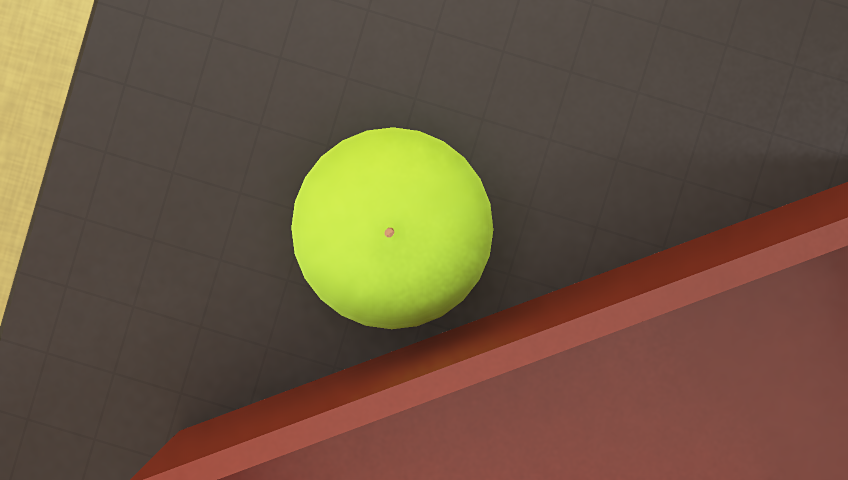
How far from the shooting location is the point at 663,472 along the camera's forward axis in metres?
0.396

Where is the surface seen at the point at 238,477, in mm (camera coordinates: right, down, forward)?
(-61, 79, 396)

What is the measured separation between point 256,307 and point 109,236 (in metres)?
0.054

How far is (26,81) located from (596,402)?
0.995 metres

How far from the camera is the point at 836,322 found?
393mm

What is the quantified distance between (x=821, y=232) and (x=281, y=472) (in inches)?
7.41

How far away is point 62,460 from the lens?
1.308 feet

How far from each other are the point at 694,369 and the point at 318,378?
12.4 cm

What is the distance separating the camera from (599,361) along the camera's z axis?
39.4cm

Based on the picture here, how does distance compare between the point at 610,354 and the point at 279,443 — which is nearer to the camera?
the point at 279,443

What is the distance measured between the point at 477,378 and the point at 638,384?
92 mm

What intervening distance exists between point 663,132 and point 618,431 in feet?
0.327

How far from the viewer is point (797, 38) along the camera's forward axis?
0.392m

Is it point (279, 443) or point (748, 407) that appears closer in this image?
point (279, 443)

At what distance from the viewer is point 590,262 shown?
1.298 feet

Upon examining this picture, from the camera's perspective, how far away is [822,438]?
1.296 feet

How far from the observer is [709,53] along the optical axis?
392 mm

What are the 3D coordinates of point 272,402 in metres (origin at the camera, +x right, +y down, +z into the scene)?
(-0.048, 0.052, 0.382)

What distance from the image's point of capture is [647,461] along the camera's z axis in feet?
1.297

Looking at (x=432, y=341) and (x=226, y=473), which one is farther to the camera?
(x=432, y=341)

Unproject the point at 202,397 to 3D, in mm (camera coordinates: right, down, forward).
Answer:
(-74, 52, 398)
